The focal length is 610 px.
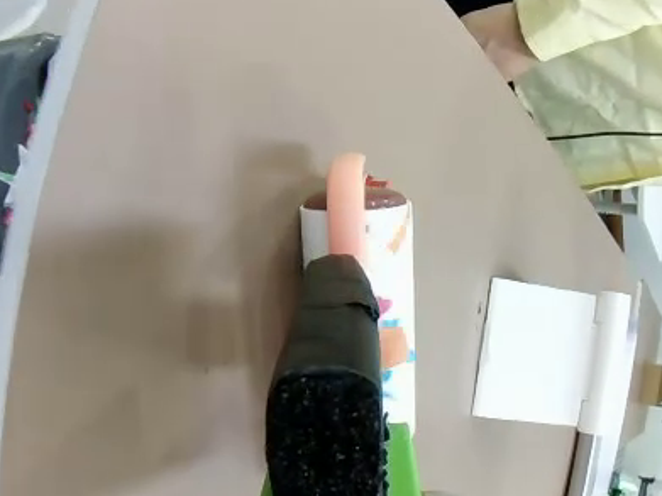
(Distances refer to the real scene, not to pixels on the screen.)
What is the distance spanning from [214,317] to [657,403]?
2.803m

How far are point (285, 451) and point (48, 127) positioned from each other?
0.383 feet

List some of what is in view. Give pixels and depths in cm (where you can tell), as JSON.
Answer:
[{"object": "lint roller", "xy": [380, 288]}, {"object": "table", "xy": [207, 127], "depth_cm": 20.4}]

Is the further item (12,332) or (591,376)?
(591,376)

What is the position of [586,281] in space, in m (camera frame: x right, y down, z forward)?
(0.314, 0.037, 0.707)

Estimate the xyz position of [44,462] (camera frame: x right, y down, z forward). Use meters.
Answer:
(-0.084, 0.061, 0.156)

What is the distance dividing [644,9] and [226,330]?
0.522 m

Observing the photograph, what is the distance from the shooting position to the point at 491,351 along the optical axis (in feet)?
1.401

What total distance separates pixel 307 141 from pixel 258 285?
6.4cm

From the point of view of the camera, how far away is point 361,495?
97mm

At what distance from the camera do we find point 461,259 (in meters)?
0.384

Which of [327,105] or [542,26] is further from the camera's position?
[542,26]

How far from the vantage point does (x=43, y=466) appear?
15.6cm

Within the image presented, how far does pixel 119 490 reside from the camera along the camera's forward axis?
0.180 meters

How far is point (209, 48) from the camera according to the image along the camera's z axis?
202 millimetres

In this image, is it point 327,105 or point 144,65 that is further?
point 327,105

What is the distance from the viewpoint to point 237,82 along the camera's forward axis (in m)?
0.215

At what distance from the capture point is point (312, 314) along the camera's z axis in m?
0.120
